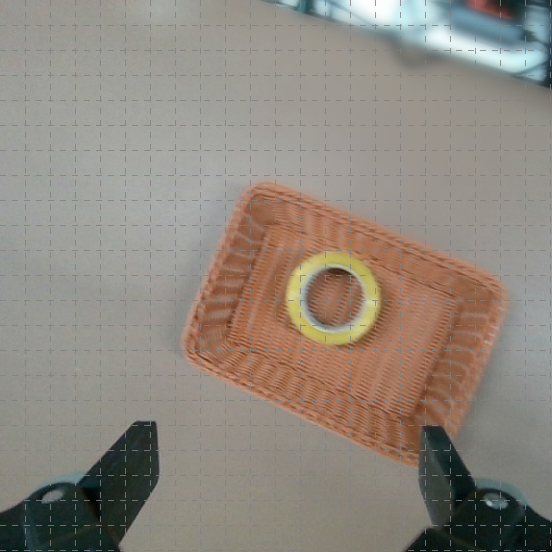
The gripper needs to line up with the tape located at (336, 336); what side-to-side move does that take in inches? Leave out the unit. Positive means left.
-1.3
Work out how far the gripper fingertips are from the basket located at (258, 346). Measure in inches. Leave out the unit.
17.4
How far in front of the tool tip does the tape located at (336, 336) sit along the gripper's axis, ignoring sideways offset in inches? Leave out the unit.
15.5
